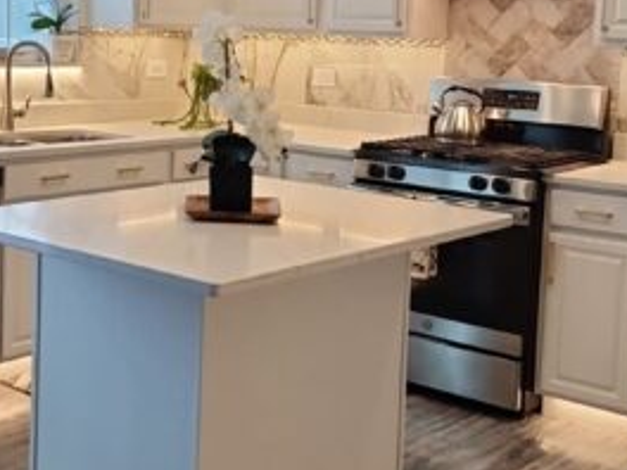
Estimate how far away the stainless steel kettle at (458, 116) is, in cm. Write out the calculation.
Edge pixels: (458, 84), (458, 140)
Real size ≈ 22.5 cm
Size in pixels = 140 - 84 = 56 px
Focal length ≈ 1130 px
Depth = focal length × real size / size in pixels = 1130 × 22.5 / 56 = 454.0 cm
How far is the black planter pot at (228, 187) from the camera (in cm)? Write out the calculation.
Edge pixels: (230, 161), (230, 214)
Real size ≈ 13.4 cm
Size in pixels = 214 - 161 = 53 px
Depth = focal length × real size / size in pixels = 1130 × 13.4 / 53 = 285.7 cm
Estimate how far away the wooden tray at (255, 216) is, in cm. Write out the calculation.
Edge pixels: (184, 209), (281, 211)
Real size ≈ 24.5 cm
Size in pixels = √((281 - 184)² + (211 - 209)²) = 97 px
Depth = focal length × real size / size in pixels = 1130 × 24.5 / 97 = 285.4 cm
